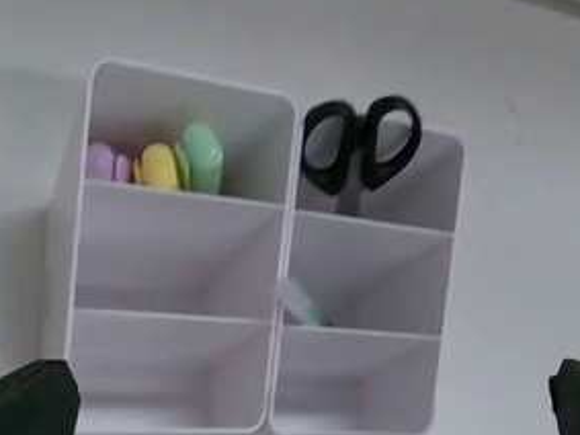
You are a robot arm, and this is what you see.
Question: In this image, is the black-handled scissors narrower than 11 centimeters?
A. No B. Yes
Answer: B

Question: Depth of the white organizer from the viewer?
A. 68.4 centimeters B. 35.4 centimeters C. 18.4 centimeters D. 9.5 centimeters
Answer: B

